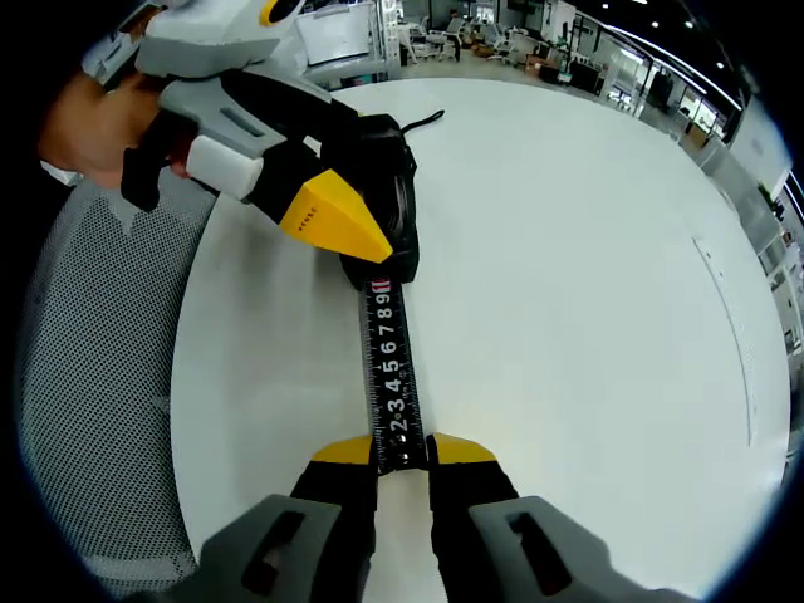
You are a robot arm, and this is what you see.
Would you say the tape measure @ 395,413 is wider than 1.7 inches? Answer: nope
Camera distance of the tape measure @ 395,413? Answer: ~0.117 metres
